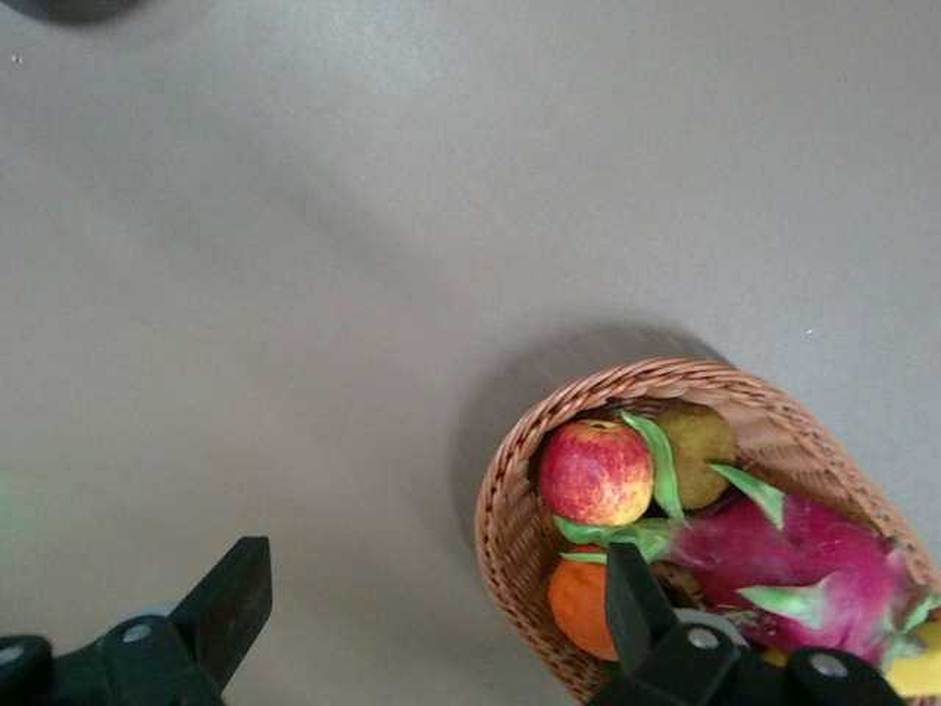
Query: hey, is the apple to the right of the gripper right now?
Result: Yes.
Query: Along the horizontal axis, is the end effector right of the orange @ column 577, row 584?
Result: No.
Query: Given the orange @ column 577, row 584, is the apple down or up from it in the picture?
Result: Up.
